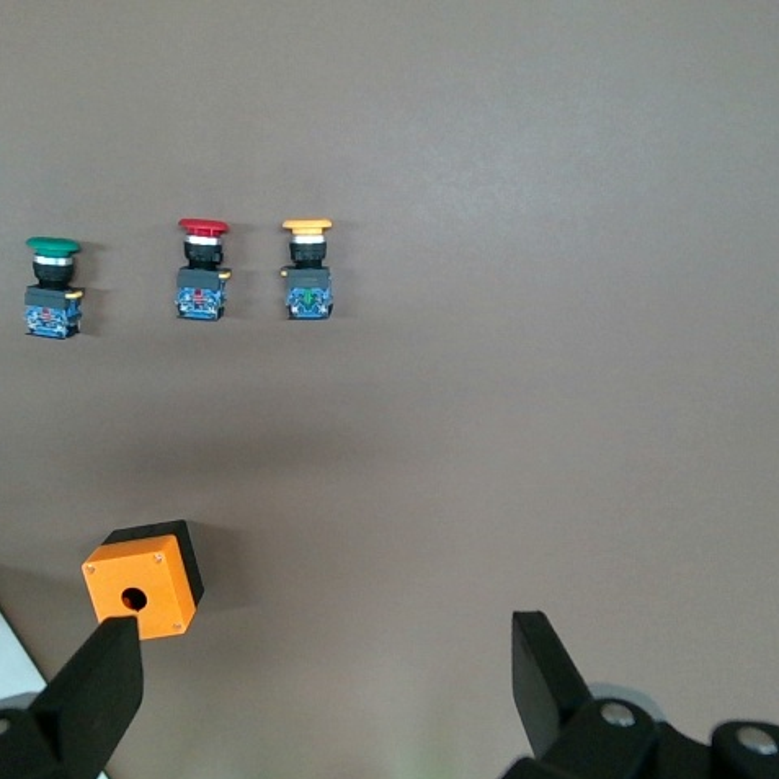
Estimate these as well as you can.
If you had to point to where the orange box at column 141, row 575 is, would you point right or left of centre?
Left
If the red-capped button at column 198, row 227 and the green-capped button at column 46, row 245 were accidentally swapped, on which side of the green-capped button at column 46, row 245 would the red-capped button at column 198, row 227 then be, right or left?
Left
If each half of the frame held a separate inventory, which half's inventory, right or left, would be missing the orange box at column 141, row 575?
Right
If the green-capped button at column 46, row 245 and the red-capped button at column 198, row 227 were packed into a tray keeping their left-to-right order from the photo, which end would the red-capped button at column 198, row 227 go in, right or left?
Right
